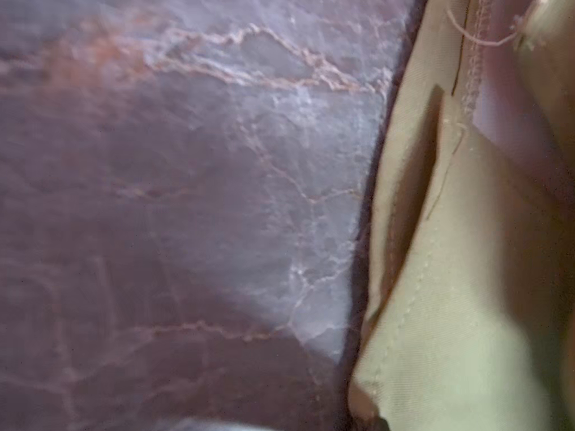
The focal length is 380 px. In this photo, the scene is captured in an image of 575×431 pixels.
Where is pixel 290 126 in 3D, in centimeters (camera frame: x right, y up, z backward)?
(0.1, 1.9, -8.7)

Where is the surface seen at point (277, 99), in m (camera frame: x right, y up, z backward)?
(-0.001, 0.024, -0.086)

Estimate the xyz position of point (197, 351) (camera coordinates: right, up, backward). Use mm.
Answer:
(-17, -25, -81)

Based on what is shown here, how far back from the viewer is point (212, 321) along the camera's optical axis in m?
0.08

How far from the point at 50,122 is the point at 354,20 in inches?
2.59

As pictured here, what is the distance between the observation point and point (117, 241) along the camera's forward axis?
0.247 ft

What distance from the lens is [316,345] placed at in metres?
0.09

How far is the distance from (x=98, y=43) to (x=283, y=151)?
0.04 meters

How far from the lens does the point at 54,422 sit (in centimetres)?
7.2

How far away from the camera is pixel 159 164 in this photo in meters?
0.08

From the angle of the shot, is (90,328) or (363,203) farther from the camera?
(363,203)

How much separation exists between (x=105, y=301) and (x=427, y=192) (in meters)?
0.08

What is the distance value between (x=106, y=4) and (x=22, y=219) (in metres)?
0.04

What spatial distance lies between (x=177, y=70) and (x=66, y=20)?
0.02 metres

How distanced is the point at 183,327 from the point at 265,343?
0.02m

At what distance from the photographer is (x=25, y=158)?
70mm

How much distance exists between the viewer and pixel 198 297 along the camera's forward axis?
0.264 feet

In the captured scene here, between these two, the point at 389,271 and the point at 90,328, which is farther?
the point at 389,271

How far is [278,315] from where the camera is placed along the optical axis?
8.7cm

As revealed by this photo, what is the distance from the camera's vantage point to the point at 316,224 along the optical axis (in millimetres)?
90

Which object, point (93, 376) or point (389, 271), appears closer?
point (93, 376)
